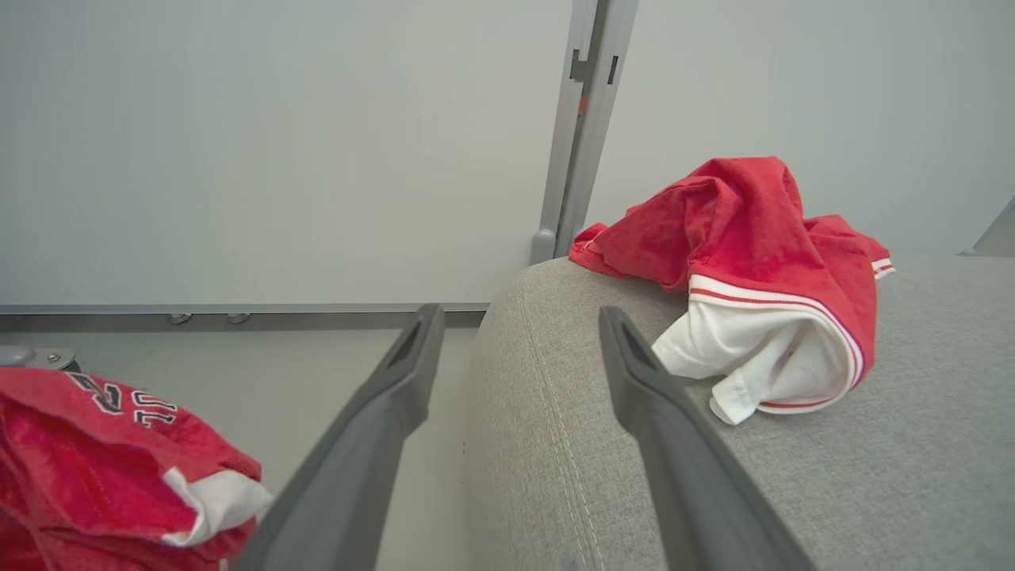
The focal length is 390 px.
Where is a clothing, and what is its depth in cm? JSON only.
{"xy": [777, 270], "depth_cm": 23.3}
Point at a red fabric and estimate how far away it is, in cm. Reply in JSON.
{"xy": [107, 470], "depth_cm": 14.9}
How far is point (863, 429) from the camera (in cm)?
21.7
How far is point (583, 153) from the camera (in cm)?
60.5
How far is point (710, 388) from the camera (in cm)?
23.8
